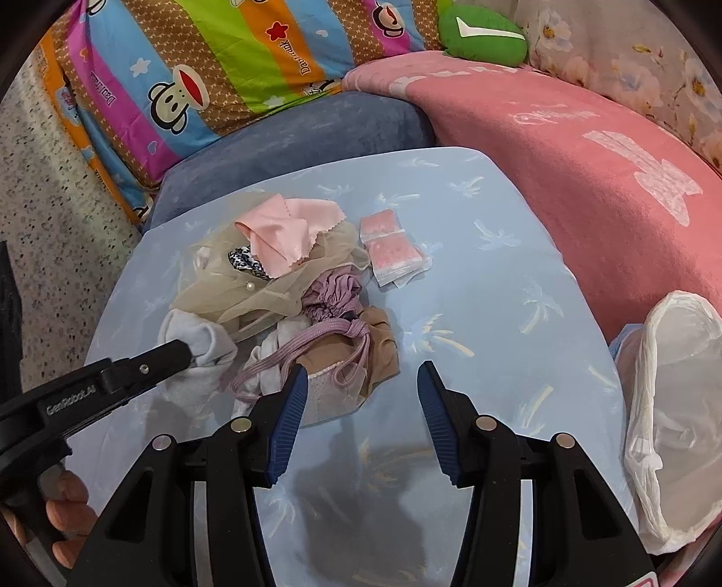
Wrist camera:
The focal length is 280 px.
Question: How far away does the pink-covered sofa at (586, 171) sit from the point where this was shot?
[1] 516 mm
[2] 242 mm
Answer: 2

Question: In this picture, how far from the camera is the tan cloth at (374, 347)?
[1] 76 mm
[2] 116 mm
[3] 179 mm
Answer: 3

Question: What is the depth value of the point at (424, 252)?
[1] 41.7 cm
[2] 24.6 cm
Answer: 2

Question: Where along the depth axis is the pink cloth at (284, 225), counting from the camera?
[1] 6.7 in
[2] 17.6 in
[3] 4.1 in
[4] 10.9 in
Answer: 1

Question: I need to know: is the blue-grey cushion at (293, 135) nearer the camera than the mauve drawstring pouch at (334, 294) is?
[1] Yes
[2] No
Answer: 2

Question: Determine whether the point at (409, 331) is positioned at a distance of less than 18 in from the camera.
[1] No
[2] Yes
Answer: 2

